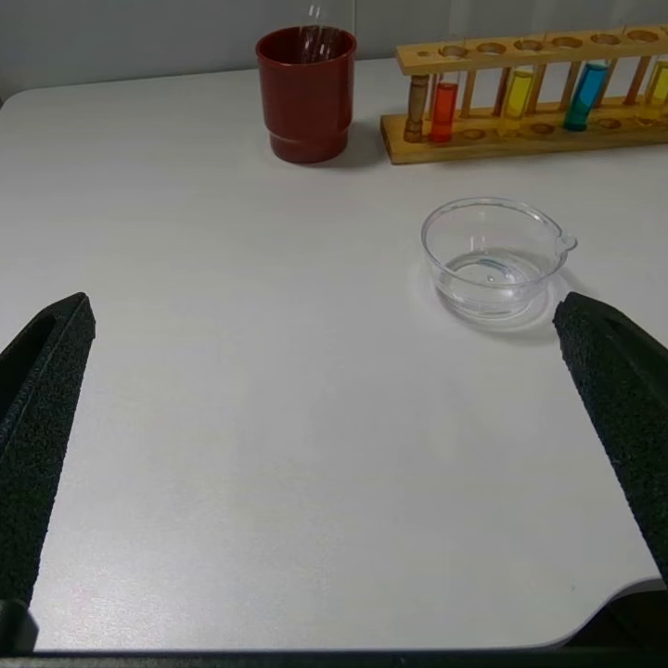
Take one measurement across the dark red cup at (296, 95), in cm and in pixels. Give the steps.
Actual size ≈ 7.2 cm
Edges: (262, 95), (351, 95)
Apparent size = 351 − 262 = 89 px
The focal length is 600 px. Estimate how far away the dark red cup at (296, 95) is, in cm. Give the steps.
Distance = focal length × actual size / apparent size = 600 × 7.2 / 89 = 48.5 cm
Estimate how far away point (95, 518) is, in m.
0.303
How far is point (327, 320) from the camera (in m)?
0.388
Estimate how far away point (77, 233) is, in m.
0.475
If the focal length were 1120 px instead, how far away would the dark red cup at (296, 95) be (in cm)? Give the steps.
Distance = focal length × actual size / apparent size = 1120 × 7.2 / 89 = 90.6 cm
